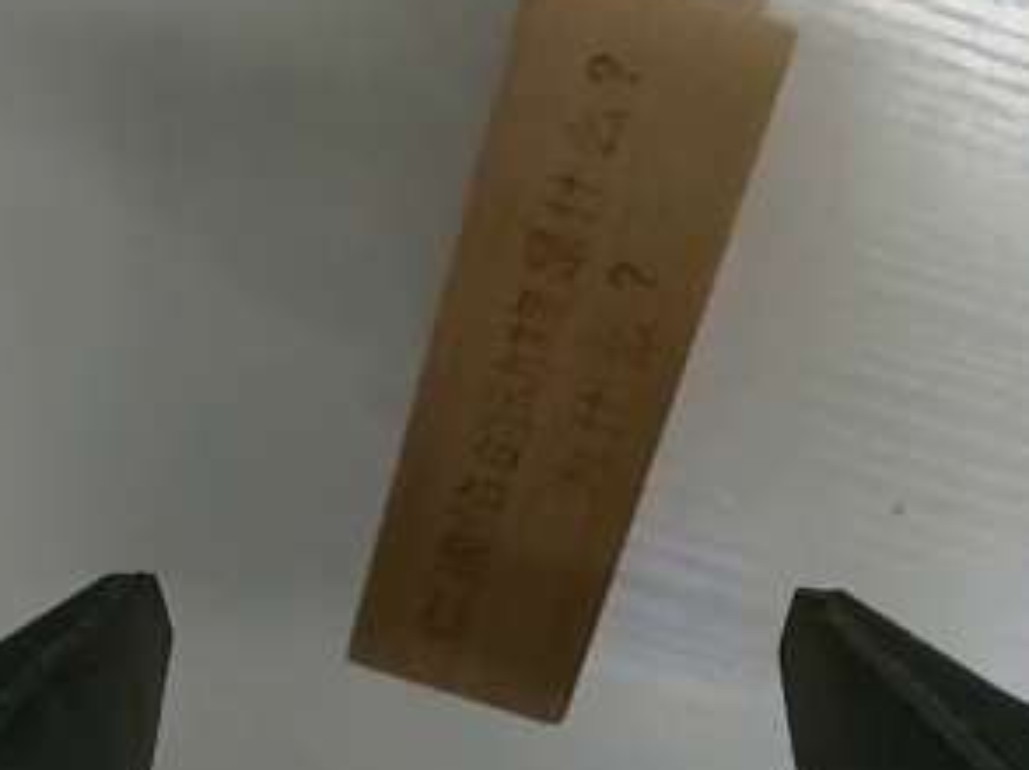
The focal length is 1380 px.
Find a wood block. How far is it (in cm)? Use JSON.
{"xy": [645, 61], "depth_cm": 12.4}
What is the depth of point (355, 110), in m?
0.199
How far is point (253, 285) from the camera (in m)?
0.210
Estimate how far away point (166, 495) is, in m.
0.224
